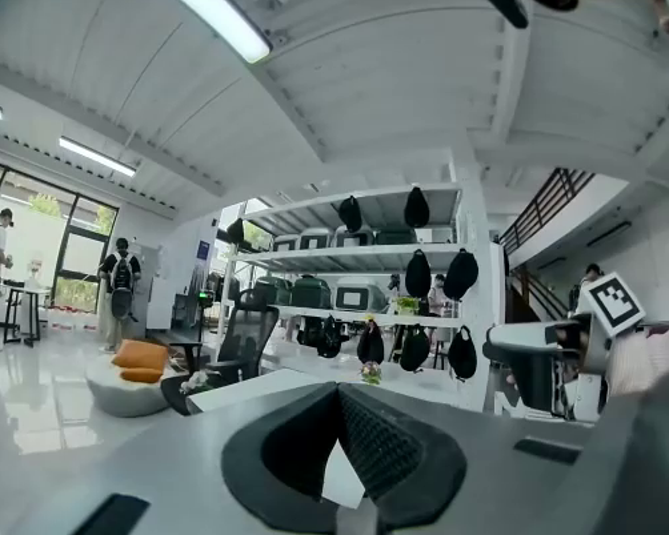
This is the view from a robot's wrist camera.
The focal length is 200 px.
Q1. Could you estimate how far the spot at pixel (424, 320) is from the camera? Give it in centimeters. No need to be exact. Leave out the unit.
A1. 101

Q2. Need depth of the spot at pixel (303, 342) from the camera. Give it in centimeters. No need to be exact. Leave out the unit.
A2. 213

Q3. Depth of the spot at pixel (396, 193) from the viewer? Give it in centimeters. No need to be exact. Leave out the unit.
A3. 129

Q4. How far does the spot at pixel (489, 175) lie from the point of view of this shot? Give it in centimeters. No need to be exact. Leave out the unit.
A4. 347

Q5. What distance is the spot at pixel (249, 334) from the camera at? Give it in centimeters. No need to be exact. Leave out the unit.
A5. 127

Q6. For this image, determine the depth of the spot at pixel (185, 252). Give it in centimeters. No need to be exact. Leave out the unit.
A6. 380

Q7. Depth reading at the spot at pixel (401, 121)? Give it in centimeters. No need to be exact. Leave out the unit.
A7. 175

Q8. How far is the spot at pixel (401, 121) away from the spot at pixel (249, 334)? Give it in centimeters. No need to be exact. Leave out the unit.
A8. 234

